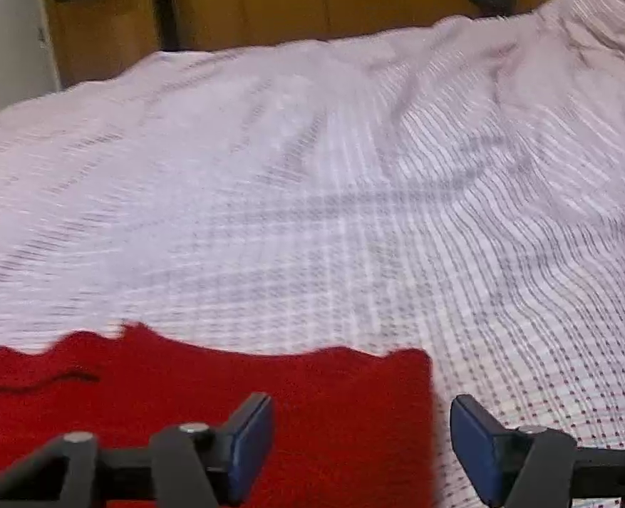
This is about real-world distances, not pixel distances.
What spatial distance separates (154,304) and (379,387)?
171 millimetres

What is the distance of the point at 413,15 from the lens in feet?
8.258

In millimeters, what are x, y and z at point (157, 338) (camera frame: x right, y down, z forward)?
(-86, 45, 283)

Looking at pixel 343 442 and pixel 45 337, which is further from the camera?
pixel 45 337

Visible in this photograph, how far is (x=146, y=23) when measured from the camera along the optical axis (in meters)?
3.021

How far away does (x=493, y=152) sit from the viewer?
44.1 centimetres

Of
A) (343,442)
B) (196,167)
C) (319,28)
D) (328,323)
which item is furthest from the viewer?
(319,28)

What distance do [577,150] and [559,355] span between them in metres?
0.277

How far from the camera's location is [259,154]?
1.677 ft

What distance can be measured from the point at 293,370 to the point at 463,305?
0.321ft

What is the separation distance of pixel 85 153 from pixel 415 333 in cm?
53.1

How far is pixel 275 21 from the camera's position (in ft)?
8.506

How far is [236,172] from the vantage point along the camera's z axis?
1.559 ft

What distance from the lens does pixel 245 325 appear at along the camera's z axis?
0.964 feet

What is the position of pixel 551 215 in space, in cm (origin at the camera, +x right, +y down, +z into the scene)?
(16.1, -2.8, 33.6)

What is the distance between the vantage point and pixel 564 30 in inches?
37.82

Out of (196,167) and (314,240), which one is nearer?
(314,240)

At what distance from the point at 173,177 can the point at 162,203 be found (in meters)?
0.059

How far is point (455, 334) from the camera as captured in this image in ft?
0.837

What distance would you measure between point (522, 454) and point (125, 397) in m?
0.206

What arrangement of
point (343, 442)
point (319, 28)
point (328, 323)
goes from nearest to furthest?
point (343, 442)
point (328, 323)
point (319, 28)

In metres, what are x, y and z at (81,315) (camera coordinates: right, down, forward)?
(-0.154, 0.039, 0.329)

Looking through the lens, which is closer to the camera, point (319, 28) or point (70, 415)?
point (70, 415)
